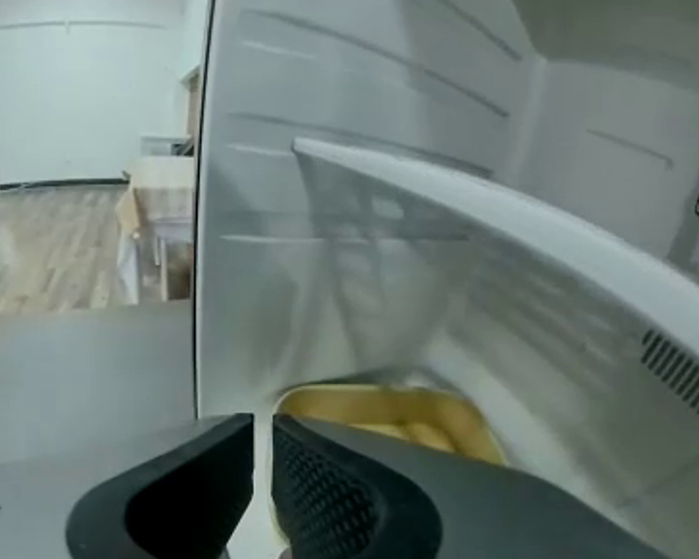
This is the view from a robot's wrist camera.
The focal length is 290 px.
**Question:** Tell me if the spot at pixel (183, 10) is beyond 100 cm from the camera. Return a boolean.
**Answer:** True

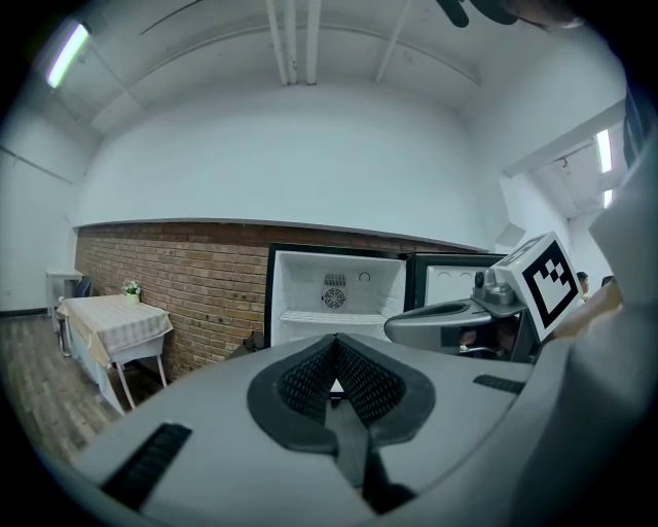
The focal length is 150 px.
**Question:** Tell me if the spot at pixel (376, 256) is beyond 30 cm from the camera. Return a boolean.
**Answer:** True

